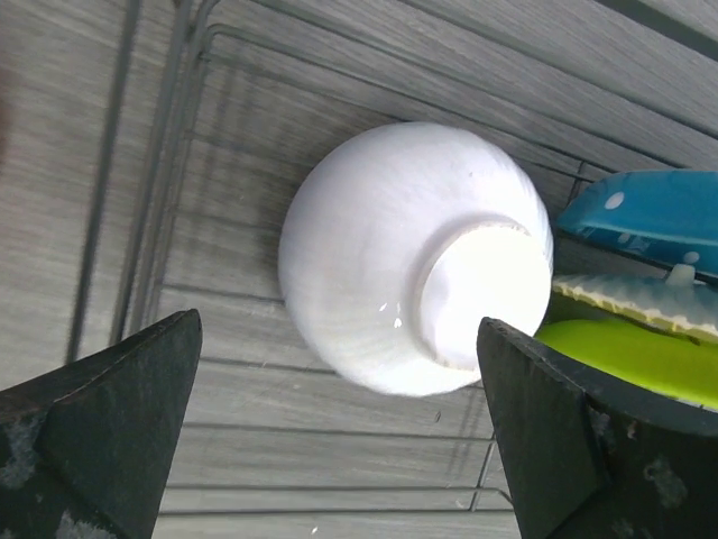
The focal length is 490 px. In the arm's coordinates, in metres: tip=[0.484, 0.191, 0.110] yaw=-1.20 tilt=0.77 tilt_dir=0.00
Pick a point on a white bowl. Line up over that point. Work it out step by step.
White bowl: at (416, 240)
Spot straight below the gripper: (310, 304)
Offset right in the picture: about 0.029 m
Offset up in the picture: about 0.025 m
Picture right, in the arm's axes = (cos(yaw), sin(yaw)) = (cos(-1.20), sin(-1.20)) = (0.362, -0.932)
Picture up, in the arm's axes = (-sin(yaw), cos(yaw)) = (0.932, 0.362)
Move = offset right * picture right + offset up * picture up = 0.029 * (0.362, -0.932) + 0.025 * (0.932, 0.362) = (0.034, -0.018) m
New position = tip + move = (0.484, 0.191) + (0.034, -0.018) = (0.518, 0.173) m
Distance to move = sqrt(0.034^2 + (-0.018)^2) = 0.038 m
Lined up already (within 0.02 m)? 0.038 >= 0.02, so no
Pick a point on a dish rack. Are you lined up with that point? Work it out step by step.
Dish rack: at (245, 79)
Spot straight below the gripper: (310, 304)
Offset right in the picture: about -0.013 m
Offset up in the picture: about 0.088 m
Picture right, in the arm's axes = (cos(yaw), sin(yaw)) = (cos(-1.20), sin(-1.20)) = (0.362, -0.932)
Picture up, in the arm's axes = (-sin(yaw), cos(yaw)) = (0.932, 0.362)
Move = offset right * picture right + offset up * picture up = -0.013 * (0.362, -0.932) + 0.088 * (0.932, 0.362) = (0.077, 0.044) m
New position = tip + move = (0.484, 0.191) + (0.077, 0.044) = (0.561, 0.235) m
Distance to move = sqrt(0.077^2 + 0.044^2) = 0.089 m
Lined up (within 0.02 m)? 0.089 >= 0.02, so no
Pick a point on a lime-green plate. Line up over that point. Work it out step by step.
Lime-green plate: at (710, 375)
Spot straight below the gripper: (310, 304)
Offset right in the picture: about 0.139 m
Offset up in the picture: about -0.026 m
Picture right, in the arm's axes = (cos(yaw), sin(yaw)) = (cos(-1.20), sin(-1.20)) = (0.362, -0.932)
Picture up, in the arm's axes = (-sin(yaw), cos(yaw)) = (0.932, 0.362)
Move = offset right * picture right + offset up * picture up = 0.139 * (0.362, -0.932) + (-0.026) * (0.932, 0.362) = (0.026, -0.139) m
New position = tip + move = (0.484, 0.191) + (0.026, -0.139) = (0.510, 0.052) m
Distance to move = sqrt(0.026^2 + (-0.139)^2) = 0.141 m
Lined up already (within 0.02 m)? 0.141 >= 0.02, so no
